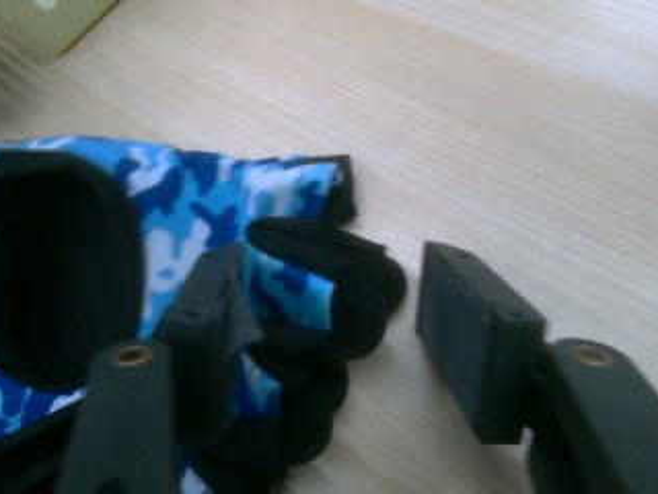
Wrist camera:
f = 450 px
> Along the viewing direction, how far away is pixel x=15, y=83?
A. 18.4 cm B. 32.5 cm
A. 18.4 cm
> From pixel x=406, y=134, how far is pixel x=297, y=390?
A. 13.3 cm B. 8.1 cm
B. 8.1 cm
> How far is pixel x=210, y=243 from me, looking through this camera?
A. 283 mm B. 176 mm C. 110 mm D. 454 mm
C. 110 mm
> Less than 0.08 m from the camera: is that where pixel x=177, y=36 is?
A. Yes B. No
B. No
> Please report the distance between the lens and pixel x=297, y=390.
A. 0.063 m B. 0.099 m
B. 0.099 m
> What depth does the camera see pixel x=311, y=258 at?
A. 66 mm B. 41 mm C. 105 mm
C. 105 mm
